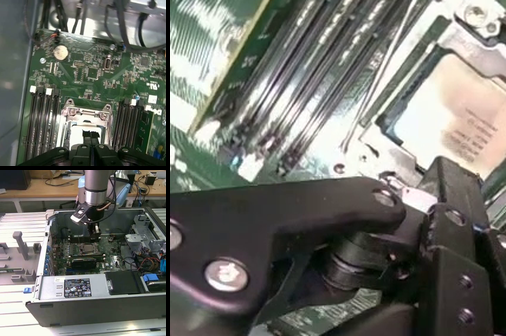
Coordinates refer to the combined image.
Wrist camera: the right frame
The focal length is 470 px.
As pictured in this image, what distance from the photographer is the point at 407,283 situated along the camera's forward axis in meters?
0.11

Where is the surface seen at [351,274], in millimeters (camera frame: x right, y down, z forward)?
(3, 26, 111)

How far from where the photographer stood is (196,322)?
0.07 meters

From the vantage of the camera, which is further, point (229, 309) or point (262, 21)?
point (262, 21)

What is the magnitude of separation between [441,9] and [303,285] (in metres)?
0.12

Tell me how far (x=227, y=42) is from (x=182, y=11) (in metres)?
0.02

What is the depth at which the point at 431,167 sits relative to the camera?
0.540 feet

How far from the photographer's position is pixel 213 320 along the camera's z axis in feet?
0.23

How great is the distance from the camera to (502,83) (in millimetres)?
173

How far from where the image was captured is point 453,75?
175mm

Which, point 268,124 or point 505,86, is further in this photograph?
point 268,124

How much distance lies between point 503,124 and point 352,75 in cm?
6.2

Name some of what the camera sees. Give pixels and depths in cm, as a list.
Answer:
- cpu (469,120): 18.0 cm
- motherboard (195,61): 20.1 cm

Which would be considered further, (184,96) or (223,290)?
(184,96)

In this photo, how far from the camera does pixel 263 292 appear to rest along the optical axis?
7.5 cm

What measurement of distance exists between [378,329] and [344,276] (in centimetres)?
3.1

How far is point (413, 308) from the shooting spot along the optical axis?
89 millimetres

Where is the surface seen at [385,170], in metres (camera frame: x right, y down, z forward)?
(0.020, 0.001, 0.197)
